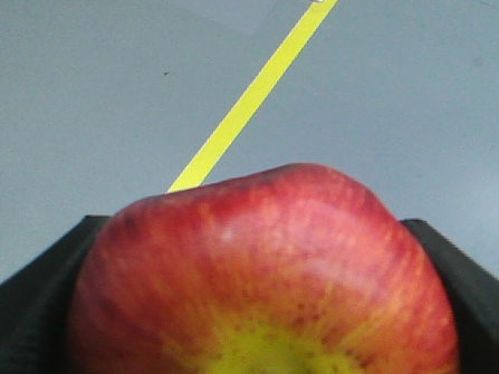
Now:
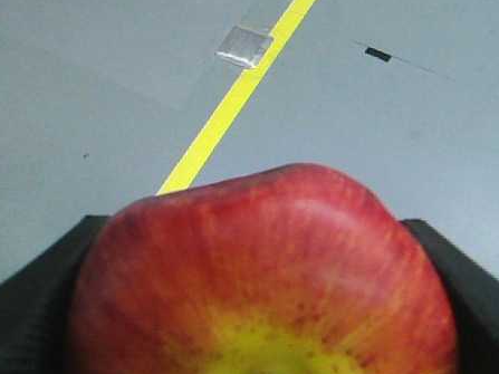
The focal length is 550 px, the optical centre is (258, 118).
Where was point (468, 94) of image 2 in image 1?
out of view
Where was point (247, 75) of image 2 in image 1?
[315, 7]
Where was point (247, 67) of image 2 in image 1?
[315, 0]
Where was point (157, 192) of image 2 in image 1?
[233, 105]
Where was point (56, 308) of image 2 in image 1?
on the gripper
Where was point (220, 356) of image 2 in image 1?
moved
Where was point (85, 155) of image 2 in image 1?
[165, 72]
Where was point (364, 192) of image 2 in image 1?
on the gripper
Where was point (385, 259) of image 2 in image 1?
moved
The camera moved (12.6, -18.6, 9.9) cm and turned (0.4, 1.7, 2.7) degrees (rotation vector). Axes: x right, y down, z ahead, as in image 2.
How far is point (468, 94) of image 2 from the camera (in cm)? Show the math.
Same point in image 1: out of view, so can't triangulate
Estimated depth ≈ 128.3 cm
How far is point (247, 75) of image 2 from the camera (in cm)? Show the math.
Same point in image 1: (315, 7)
Lens distortion: small
Corrected for the turn = (315, 7) rotated by (-0.4, -1.7, -2.7) degrees = (293, 9)
Disparity in y = 9 − 75 = -66 px
Pixels from centre = 9 − 118 = -109 px
Depth = (focal length × move down − pixels from centre × move ahead) ÷ disparity = (550 × (-18.6) − (-109) × 9.9) ÷ (-66) = (-10230 − (-1079.1)) ÷ (-66) = -9150.9 ÷ (-66) = 138.7 cm
